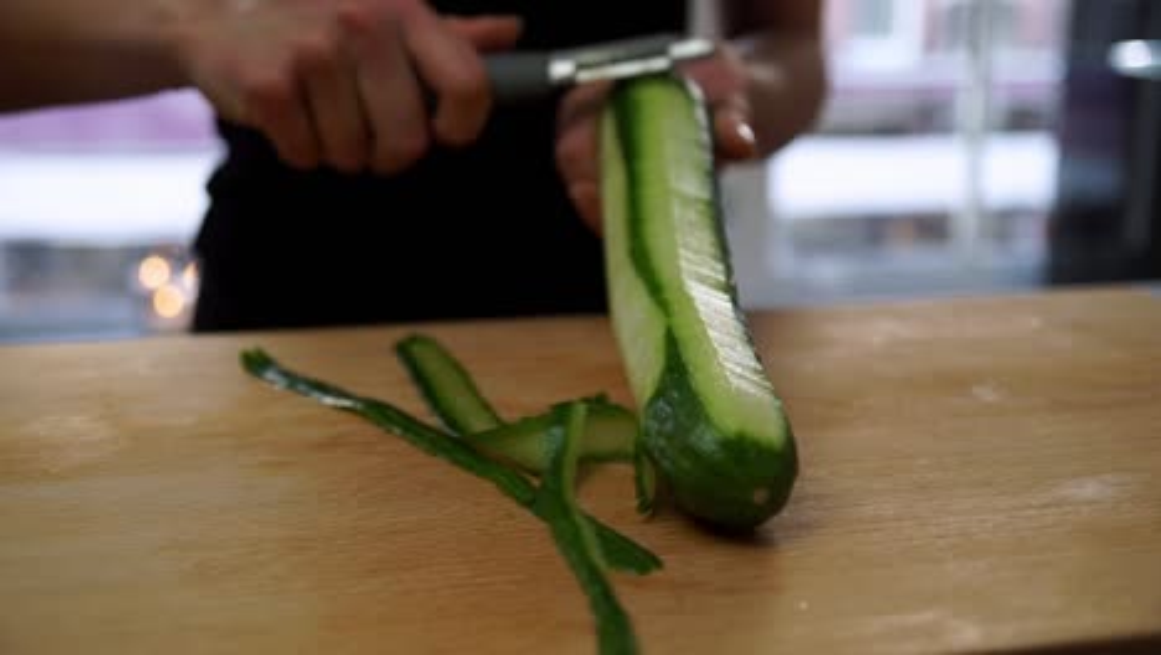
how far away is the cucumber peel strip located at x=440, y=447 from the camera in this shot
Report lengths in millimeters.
830 millimeters
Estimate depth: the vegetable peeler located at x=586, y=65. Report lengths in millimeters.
1006 millimeters
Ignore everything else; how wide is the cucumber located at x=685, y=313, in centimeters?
4.9 centimeters
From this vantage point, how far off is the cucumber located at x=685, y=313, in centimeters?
80.9 centimeters
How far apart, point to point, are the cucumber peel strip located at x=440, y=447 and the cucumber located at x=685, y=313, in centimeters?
11.5 centimeters
